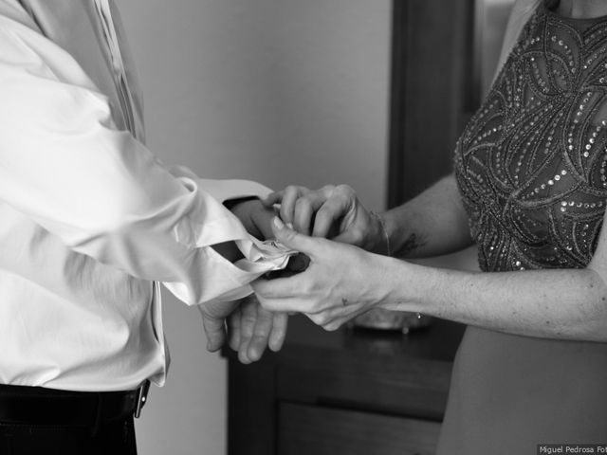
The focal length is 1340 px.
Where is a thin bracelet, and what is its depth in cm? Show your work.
Position in the image: (383, 230)
Edge pixels: (372, 210), (391, 255)
Size in the image = √((391 − 372)² + (255 − 210)²) = 49 px
True size ≈ 5.4 cm
Distance from the camera = focal length × true size ÷ size in the image = 1340 × 5.4 ÷ 49 = 147.7 cm
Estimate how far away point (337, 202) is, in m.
1.454
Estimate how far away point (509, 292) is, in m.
1.277
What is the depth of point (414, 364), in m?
1.743
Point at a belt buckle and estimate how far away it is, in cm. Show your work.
Position in the image: (141, 397)
Edge pixels: (136, 418), (147, 379)
Size in the image = √((147 − 136)² + (418 − 379)²) = 41 px
True size ≈ 4.1 cm
Distance from the camera = focal length × true size ÷ size in the image = 1340 × 4.1 ÷ 41 = 134.0 cm
